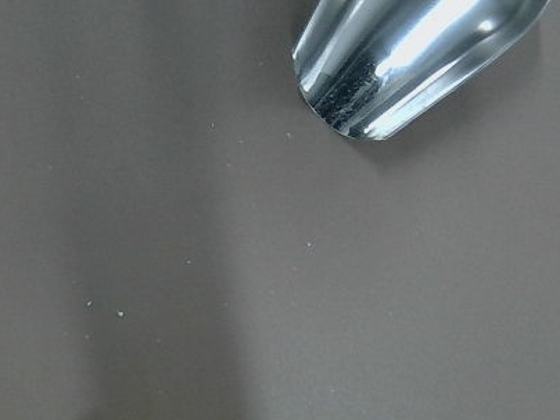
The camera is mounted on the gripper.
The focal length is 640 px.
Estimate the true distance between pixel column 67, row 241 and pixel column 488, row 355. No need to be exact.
Looks like 10 inches.
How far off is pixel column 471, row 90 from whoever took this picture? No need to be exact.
The depth is 14 inches.
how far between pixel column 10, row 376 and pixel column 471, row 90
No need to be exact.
Around 12 inches.
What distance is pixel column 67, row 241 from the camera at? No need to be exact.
The depth is 15 inches.
